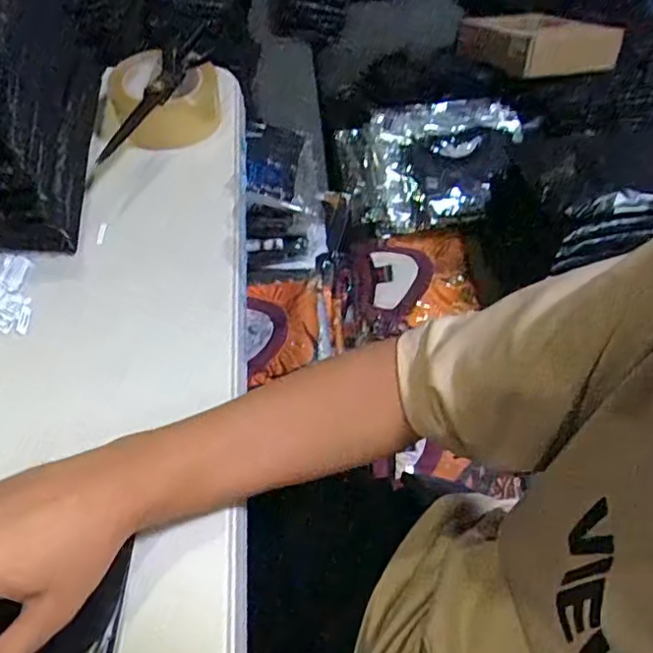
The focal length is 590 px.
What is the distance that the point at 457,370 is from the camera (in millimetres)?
414

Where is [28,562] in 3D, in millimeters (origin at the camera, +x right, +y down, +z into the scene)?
(-165, 130, 328)

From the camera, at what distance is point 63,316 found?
522mm

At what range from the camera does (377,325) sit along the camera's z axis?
3.082ft

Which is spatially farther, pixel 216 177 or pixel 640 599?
pixel 216 177

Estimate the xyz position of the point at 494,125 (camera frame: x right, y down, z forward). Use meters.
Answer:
(0.300, -0.360, 1.059)

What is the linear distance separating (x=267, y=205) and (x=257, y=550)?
1.651 ft

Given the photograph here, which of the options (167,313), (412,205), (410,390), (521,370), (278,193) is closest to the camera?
(521,370)

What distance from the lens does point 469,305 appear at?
924mm

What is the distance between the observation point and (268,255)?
3.109 feet

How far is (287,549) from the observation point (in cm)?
56.4

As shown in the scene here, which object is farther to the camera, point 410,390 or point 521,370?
point 410,390

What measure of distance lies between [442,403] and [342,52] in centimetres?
132.2

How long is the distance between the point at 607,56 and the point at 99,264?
111.9 cm

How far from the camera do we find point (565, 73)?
3.970 ft

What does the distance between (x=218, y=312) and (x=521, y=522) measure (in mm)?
306

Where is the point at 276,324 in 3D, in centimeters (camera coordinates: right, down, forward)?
(-7.7, -0.4, 92.0)

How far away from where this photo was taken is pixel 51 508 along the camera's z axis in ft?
1.122

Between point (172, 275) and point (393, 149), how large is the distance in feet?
2.066

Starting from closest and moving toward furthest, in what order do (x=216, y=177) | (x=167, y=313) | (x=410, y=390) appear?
(x=410, y=390), (x=167, y=313), (x=216, y=177)

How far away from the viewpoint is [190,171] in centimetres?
59.6

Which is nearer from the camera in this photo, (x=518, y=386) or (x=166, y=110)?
(x=518, y=386)

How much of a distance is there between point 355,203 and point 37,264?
0.631 meters
